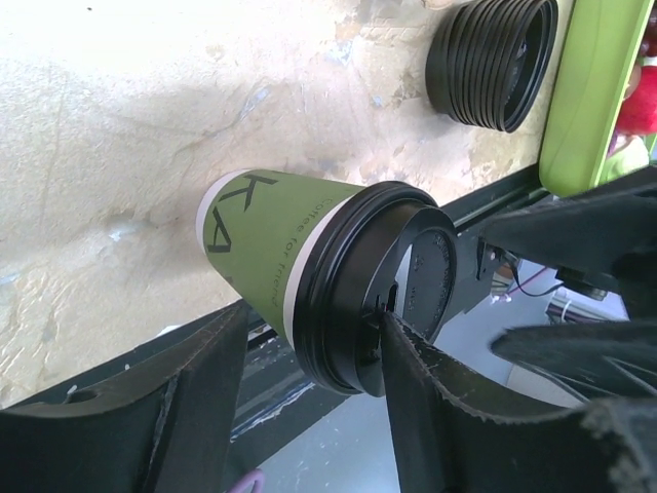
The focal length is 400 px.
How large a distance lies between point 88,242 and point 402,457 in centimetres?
16.3

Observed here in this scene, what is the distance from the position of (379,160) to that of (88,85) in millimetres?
197

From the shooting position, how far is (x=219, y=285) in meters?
0.242

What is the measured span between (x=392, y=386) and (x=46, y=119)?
6.51 inches

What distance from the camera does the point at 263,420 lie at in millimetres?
301

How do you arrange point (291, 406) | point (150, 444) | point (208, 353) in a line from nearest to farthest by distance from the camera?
point (150, 444) < point (208, 353) < point (291, 406)

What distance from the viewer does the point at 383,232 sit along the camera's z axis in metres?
0.139

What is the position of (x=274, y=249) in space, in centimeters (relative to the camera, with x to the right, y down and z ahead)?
(-2.3, 0.0, 15.5)

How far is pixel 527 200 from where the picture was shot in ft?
1.792

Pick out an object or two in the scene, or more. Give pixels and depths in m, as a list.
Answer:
- cup [270, 241]: 0.159 m

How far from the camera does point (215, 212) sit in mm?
199

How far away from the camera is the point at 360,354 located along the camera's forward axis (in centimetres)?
14.0

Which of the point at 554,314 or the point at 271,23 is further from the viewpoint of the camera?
the point at 554,314

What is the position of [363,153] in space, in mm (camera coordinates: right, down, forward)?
(21, -70, 291)

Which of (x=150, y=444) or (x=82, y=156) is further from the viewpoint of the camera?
(x=82, y=156)

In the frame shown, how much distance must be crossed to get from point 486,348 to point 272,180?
1.740 feet

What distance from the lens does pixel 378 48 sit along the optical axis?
26.6 centimetres

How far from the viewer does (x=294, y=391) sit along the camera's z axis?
0.316m
